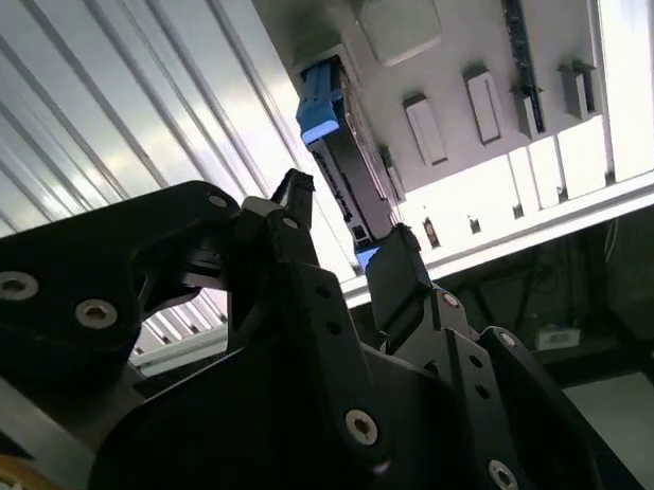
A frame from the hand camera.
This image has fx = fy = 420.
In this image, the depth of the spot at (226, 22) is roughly thirty centimetres.
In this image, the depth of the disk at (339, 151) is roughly nineteen centimetres.
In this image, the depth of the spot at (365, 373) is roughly seven centimetres.
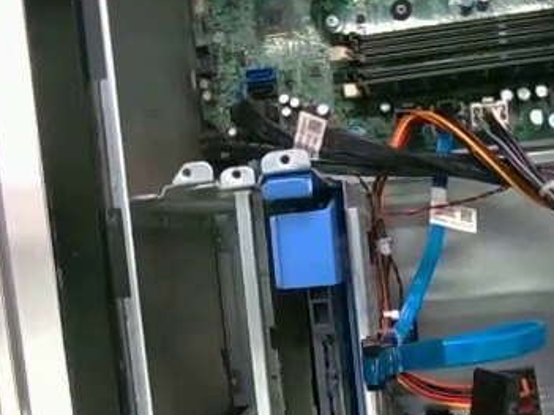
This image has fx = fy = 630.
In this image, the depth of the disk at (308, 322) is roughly twenty-two centimetres.
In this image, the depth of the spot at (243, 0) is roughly thirty-eight centimetres.
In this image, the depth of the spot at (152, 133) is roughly twenty-seven centimetres.
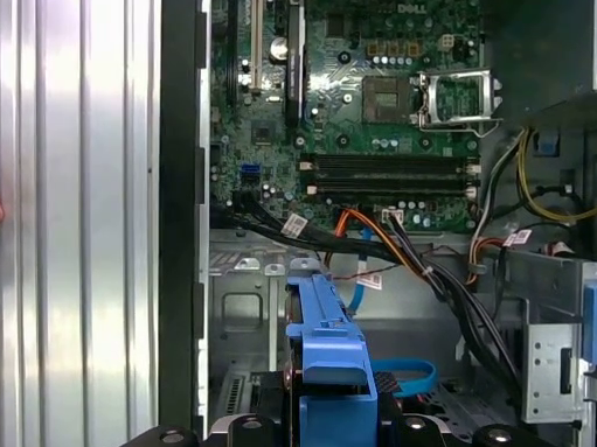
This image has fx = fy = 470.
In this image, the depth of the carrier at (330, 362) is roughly thirteen centimetres.
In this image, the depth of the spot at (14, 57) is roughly forty-two centimetres.
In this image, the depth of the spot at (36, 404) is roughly forty-two centimetres.
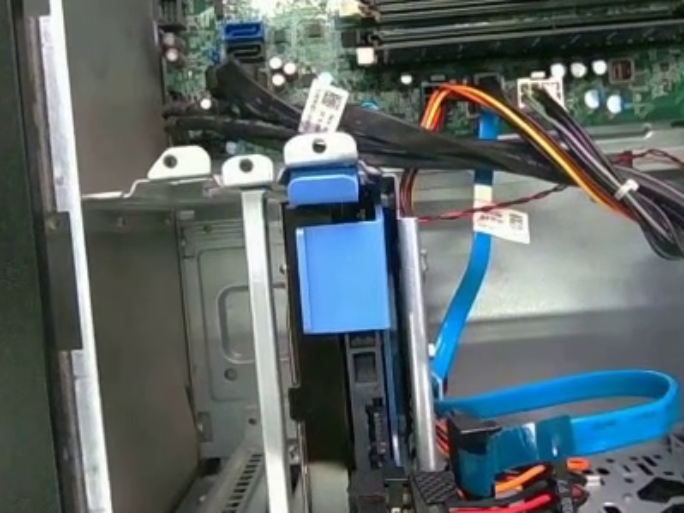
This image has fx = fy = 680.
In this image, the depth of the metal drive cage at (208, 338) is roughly thirty-two centimetres.
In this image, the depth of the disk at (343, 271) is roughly sixteen centimetres.
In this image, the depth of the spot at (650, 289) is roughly thirty-two centimetres.
